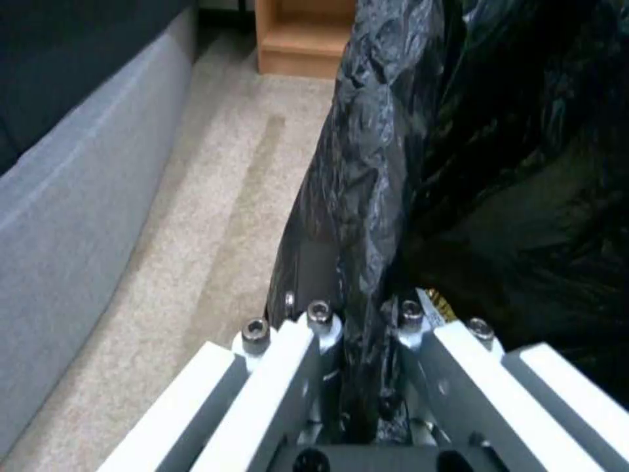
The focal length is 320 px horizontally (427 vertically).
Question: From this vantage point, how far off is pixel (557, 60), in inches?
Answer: About 7.1 inches.

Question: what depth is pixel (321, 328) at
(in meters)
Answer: 0.098 meters.

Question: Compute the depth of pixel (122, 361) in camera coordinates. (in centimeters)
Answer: Roughly 41.5 centimeters from the viewpoint.

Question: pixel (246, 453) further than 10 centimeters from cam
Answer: no

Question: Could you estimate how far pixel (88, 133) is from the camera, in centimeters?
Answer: The camera is 41.3 centimeters from pixel (88, 133).

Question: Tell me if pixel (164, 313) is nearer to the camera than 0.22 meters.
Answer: no

